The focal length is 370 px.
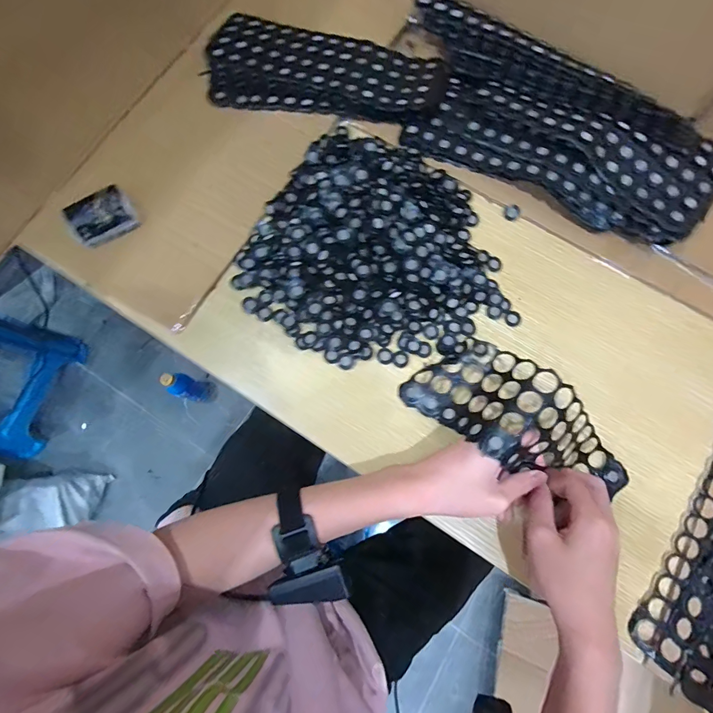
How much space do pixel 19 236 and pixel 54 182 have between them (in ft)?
0.293

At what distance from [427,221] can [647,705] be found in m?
1.358

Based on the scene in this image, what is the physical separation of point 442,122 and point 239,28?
31.1 cm

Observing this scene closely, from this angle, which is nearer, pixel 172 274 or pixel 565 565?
pixel 565 565

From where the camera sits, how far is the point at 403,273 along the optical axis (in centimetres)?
40.9

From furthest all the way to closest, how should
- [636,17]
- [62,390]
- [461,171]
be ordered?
[62,390]
[636,17]
[461,171]

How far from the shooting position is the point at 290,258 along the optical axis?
0.415 meters

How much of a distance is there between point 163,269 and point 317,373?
0.260m

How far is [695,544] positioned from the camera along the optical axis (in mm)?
370

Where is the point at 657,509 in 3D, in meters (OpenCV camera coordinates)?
(0.310, 0.158, 0.385)

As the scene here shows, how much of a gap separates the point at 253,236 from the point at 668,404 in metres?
0.503

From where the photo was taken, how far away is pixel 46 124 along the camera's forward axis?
1.205 ft

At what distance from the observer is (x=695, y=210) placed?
0.415m

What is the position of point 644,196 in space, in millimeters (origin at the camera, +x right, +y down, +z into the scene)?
(328, -182, 425)

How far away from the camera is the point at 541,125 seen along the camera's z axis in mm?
441

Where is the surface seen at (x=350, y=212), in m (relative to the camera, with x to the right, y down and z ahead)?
(-0.006, -0.157, 0.408)

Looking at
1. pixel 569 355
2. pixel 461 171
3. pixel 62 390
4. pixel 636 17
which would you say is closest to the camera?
pixel 569 355

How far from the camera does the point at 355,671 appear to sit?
17.21 inches

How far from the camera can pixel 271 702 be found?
24.3 centimetres

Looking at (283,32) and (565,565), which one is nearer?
(565,565)

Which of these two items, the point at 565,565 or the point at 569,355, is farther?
the point at 569,355

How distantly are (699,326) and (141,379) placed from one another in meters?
1.356

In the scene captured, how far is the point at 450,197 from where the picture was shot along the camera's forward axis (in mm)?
454
